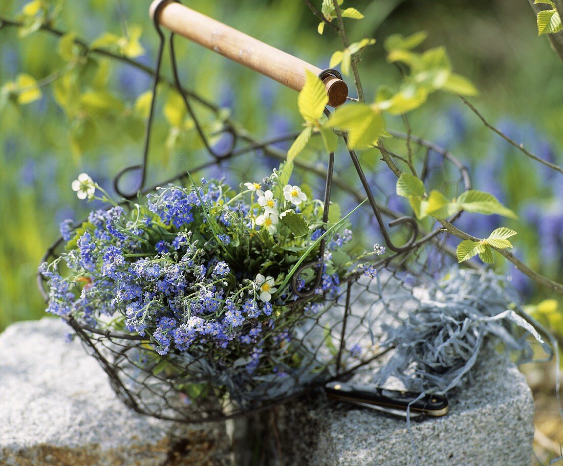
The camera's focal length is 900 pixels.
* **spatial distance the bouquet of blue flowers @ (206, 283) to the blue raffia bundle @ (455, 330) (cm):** 22.4
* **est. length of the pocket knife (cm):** 10.1
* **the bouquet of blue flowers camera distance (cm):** 65.0
